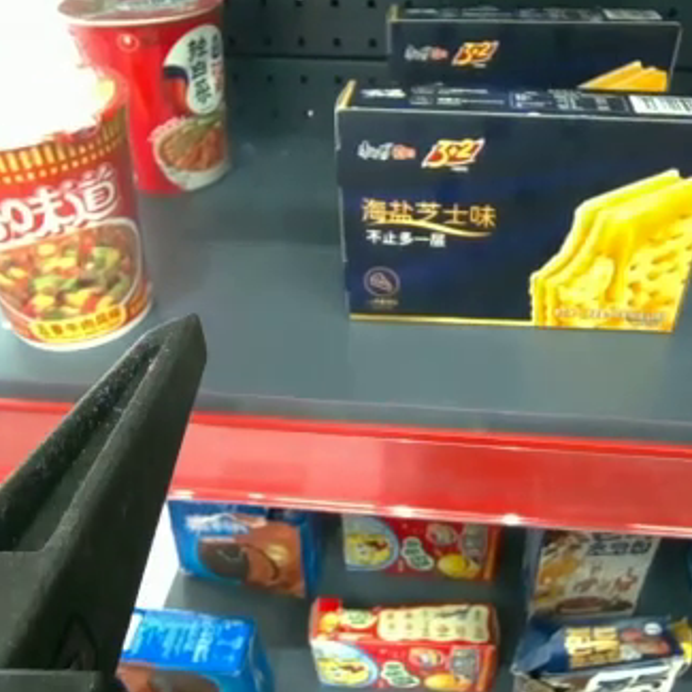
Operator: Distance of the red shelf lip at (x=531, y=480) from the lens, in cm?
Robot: 29.3 cm
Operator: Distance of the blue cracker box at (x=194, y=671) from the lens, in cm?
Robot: 53.6 cm
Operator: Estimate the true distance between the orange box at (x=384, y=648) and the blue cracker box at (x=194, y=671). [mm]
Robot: 150 mm
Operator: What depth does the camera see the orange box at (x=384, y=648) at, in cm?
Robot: 57.2 cm
